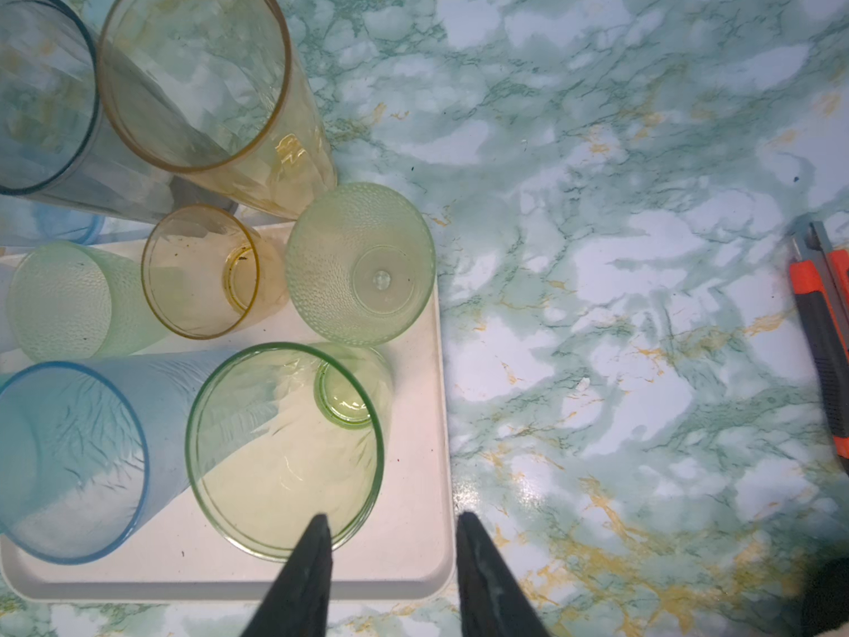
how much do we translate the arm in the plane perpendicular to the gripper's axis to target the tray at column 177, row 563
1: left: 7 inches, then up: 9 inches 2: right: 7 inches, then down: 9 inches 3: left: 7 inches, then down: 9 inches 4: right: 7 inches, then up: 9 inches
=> 3
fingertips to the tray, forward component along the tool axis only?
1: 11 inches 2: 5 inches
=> 2
